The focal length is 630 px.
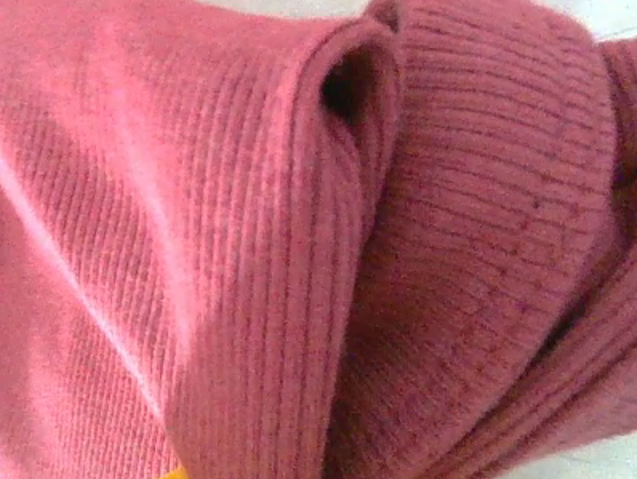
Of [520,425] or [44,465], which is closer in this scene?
[520,425]

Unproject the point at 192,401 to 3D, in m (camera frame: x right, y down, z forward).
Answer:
(-0.014, 0.017, 0.066)

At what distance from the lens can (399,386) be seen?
6.8 centimetres

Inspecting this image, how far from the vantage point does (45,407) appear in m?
0.124

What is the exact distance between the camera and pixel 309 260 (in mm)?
61

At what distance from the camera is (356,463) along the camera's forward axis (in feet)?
0.219

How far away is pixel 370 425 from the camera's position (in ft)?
0.222

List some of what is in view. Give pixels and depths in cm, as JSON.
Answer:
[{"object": "cloth", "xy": [247, 263], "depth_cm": 6.2}]

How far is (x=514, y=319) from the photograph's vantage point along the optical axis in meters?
0.064

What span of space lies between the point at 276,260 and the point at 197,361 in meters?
0.015

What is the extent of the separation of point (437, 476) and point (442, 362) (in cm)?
1.3

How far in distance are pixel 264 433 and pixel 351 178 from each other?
0.088ft

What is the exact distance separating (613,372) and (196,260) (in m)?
0.045

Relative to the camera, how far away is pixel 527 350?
0.212 feet

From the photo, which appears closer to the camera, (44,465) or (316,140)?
(316,140)

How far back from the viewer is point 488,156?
0.212 feet

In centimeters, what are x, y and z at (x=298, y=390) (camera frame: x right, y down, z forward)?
(-0.2, 1.5, 6.1)
